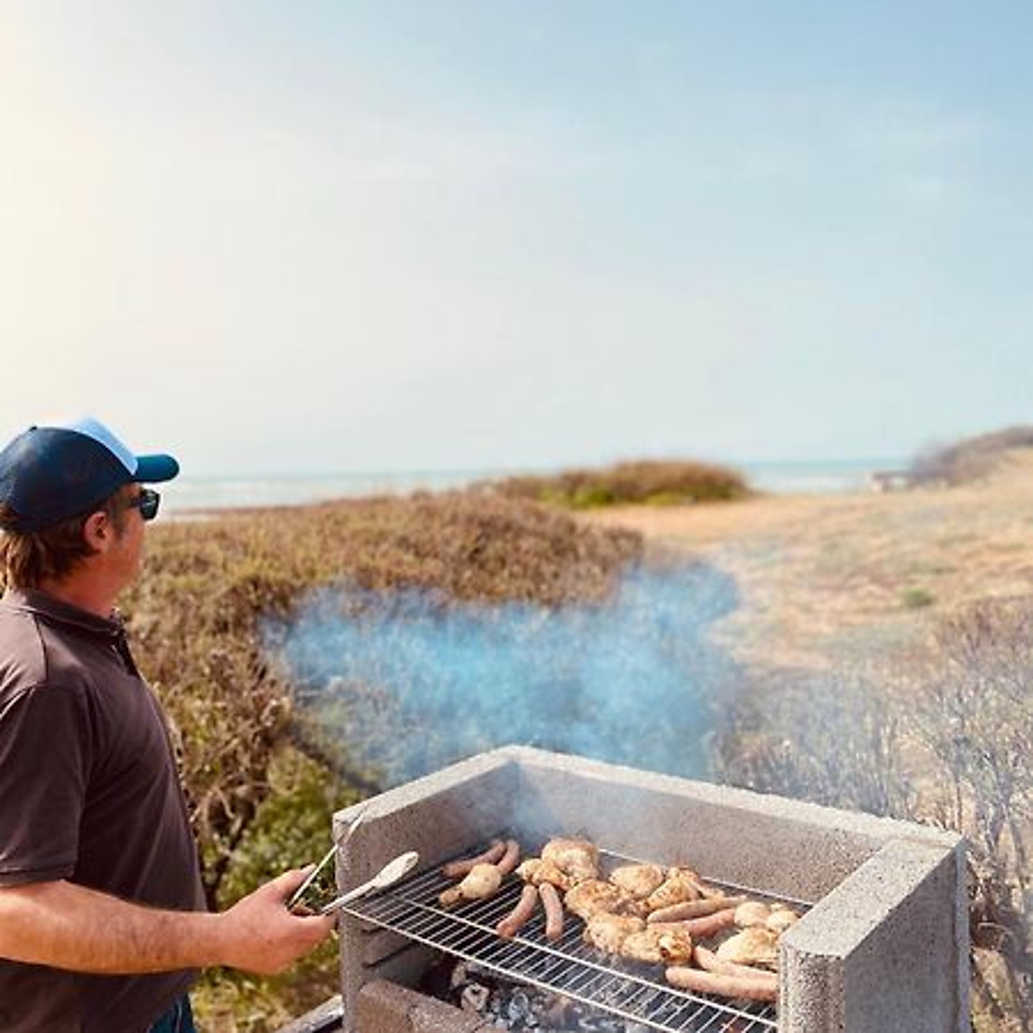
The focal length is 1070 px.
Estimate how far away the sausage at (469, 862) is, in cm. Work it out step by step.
Edges: (442, 873), (506, 842)
True size ≈ 23.7 cm
Size in the image = √((506 − 442)² + (873 − 842)²) = 71 px
Distance from the camera = focal length × true size / size in the image = 1070 × 23.7 / 71 = 357.2 cm
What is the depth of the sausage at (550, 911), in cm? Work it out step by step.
Edges: (547, 882), (557, 939)
True size ≈ 17.4 cm
Size in the image = √((557 − 547)² + (939 − 882)²) = 58 px
Distance from the camera = focal length × true size / size in the image = 1070 × 17.4 / 58 = 321.0 cm
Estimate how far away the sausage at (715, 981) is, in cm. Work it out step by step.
Edges: (666, 980), (778, 988)
True size ≈ 29.1 cm
Size in the image = √((778 − 666)² + (988 − 980)²) = 112 px
Distance from the camera = focal length × true size / size in the image = 1070 × 29.1 / 112 = 278.0 cm
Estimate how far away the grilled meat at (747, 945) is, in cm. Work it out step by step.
Edges: (718, 945), (777, 956)
True size ≈ 16.1 cm
Size in the image = √((777 − 718)² + (956 − 945)²) = 60 px
Distance from the camera = focal length × true size / size in the image = 1070 × 16.1 / 60 = 287.1 cm
